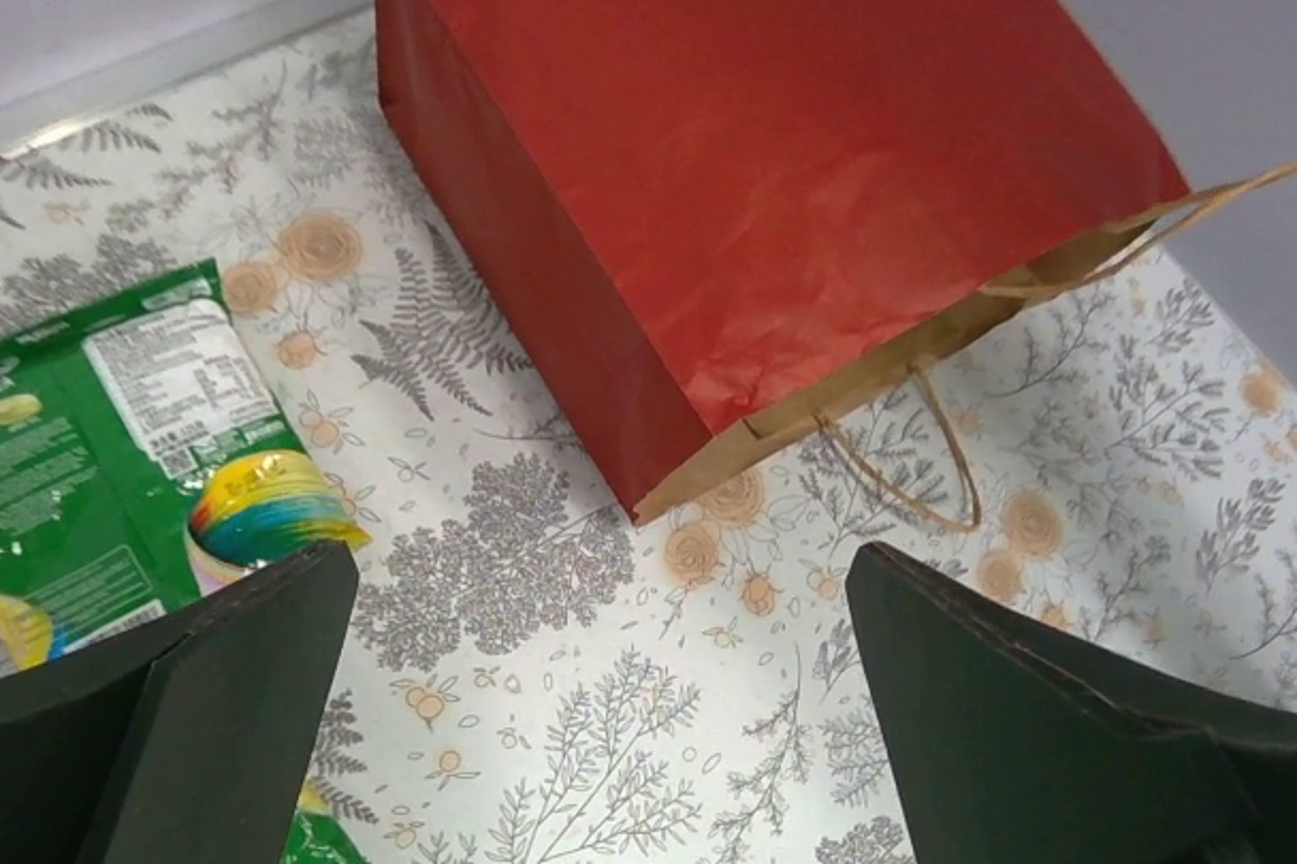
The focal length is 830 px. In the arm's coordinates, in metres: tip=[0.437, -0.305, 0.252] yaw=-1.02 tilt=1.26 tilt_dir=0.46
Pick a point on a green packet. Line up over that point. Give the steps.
Green packet: at (86, 427)
Where the gripper would land: (465, 690)
Error right in the picture: about -0.161 m
Error up in the picture: about 0.094 m
Picture right, in the arm's axes = (cos(yaw), sin(yaw)) = (cos(-1.02), sin(-1.02)) = (0.523, -0.852)
Picture up, in the arm's axes = (-sin(yaw), cos(yaw)) = (0.852, 0.523)
Move = error right * picture right + error up * picture up = -0.161 * (0.523, -0.852) + 0.094 * (0.852, 0.523) = (-0.004, 0.186) m
New position = tip + move = (0.437, -0.305) + (-0.004, 0.186) = (0.433, -0.119) m
Distance to move = sqrt((-0.004)^2 + 0.186^2) = 0.186 m
Lined up before moving (within 0.02 m)? 0.186 >= 0.02, so no
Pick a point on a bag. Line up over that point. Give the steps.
Bag: at (745, 171)
Where the gripper would land: (465, 690)
Error right in the picture: about 0.080 m
Error up in the picture: about 0.180 m
Picture right, in the arm's axes = (cos(yaw), sin(yaw)) = (cos(-1.02), sin(-1.02)) = (0.523, -0.852)
Picture up, in the arm's axes = (-sin(yaw), cos(yaw)) = (0.852, 0.523)
Move = error right * picture right + error up * picture up = 0.080 * (0.523, -0.852) + 0.180 * (0.852, 0.523) = (0.195, 0.026) m
New position = tip + move = (0.437, -0.305) + (0.195, 0.026) = (0.632, -0.279) m
Distance to move = sqrt(0.195^2 + 0.026^2) = 0.197 m
Lined up before moving (within 0.02 m)? 0.197 >= 0.02, so no
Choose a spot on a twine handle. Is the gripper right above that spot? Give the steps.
Twine handle: at (905, 498)
Where the gripper would land: (465, 690)
Error right in the picture: about 0.225 m
Error up in the picture: about 0.103 m
Picture right, in the arm's axes = (cos(yaw), sin(yaw)) = (cos(-1.02), sin(-1.02)) = (0.523, -0.852)
Picture up, in the arm's axes = (-sin(yaw), cos(yaw)) = (0.852, 0.523)
Move = error right * picture right + error up * picture up = 0.225 * (0.523, -0.852) + 0.103 * (0.852, 0.523) = (0.205, -0.138) m
New position = tip + move = (0.437, -0.305) + (0.205, -0.138) = (0.642, -0.443) m
Distance to move = sqrt(0.205^2 + (-0.138)^2) = 0.247 m
Lined up (within 0.02 m)? 0.247 >= 0.02, so no
